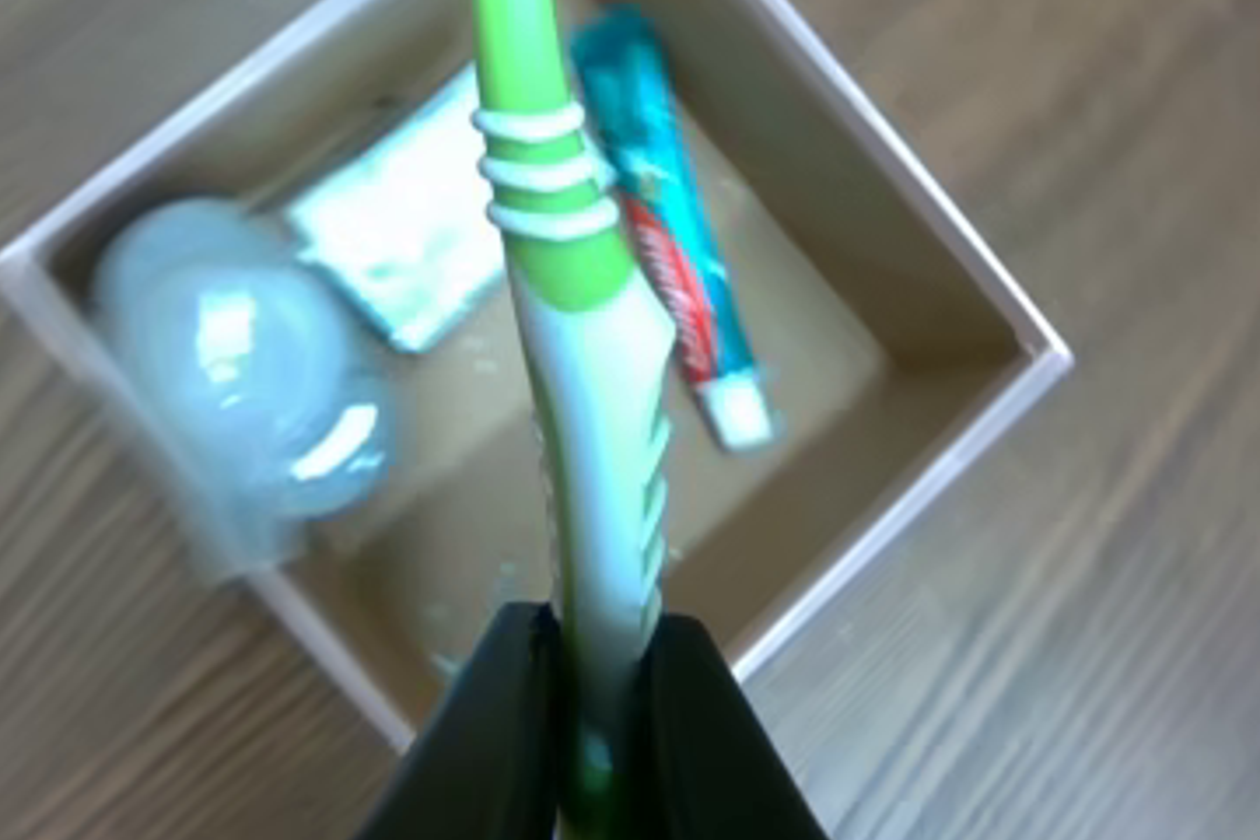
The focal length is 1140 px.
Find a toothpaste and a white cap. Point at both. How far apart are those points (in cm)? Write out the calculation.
Toothpaste: at (621, 61), depth ~ 37.5 cm
White cap: at (736, 407), depth ~ 36.6 cm
Difference in the image plane ~ 11.9 cm
Depth difference = 37.5 - 36.6 = 0.9 cm
Total distance = sqrt(difference in the image plane**2 + depth difference**2) = sqrt(11.9**2 + 0.9**2) = 11.9 cm
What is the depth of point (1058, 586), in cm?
39.4
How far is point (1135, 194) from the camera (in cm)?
41.5
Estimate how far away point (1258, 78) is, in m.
0.428
